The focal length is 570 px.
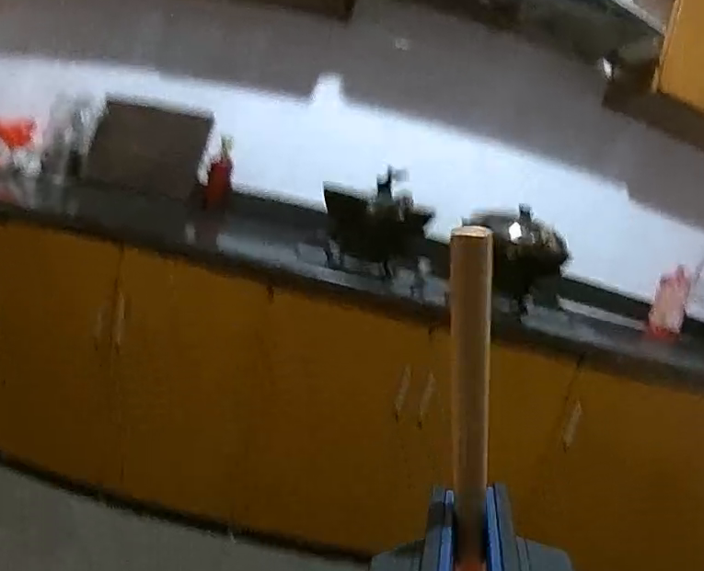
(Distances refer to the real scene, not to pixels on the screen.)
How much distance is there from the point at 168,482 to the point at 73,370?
38.3 centimetres

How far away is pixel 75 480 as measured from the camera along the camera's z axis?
139.3 centimetres

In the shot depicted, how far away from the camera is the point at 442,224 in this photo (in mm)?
1821

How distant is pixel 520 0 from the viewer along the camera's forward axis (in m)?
1.416

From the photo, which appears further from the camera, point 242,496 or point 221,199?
point 221,199

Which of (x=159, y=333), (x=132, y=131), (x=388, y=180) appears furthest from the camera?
(x=132, y=131)

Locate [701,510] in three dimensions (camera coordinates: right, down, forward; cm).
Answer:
(103.1, 66.5, 136.5)

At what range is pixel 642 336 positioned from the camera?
1563mm

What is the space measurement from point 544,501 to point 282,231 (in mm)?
1056

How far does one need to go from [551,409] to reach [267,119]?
1240 mm

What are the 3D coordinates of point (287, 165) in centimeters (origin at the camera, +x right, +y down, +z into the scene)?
(-21.5, -38.9, 180.8)

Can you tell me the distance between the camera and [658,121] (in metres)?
1.648

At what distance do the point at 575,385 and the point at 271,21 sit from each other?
1.471 m

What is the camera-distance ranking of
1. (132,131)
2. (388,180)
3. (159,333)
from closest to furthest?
(159,333)
(388,180)
(132,131)

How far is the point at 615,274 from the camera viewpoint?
1.826m

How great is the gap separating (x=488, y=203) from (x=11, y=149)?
65.97 inches

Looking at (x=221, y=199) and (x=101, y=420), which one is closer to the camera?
(x=101, y=420)

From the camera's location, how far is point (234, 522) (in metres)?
1.398

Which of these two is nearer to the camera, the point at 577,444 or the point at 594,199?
the point at 577,444

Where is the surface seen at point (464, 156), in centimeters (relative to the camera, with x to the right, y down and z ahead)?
(35.0, -42.2, 178.8)

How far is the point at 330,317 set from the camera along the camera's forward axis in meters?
1.292

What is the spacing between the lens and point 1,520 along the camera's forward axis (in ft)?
3.904

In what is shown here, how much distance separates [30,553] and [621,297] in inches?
77.92
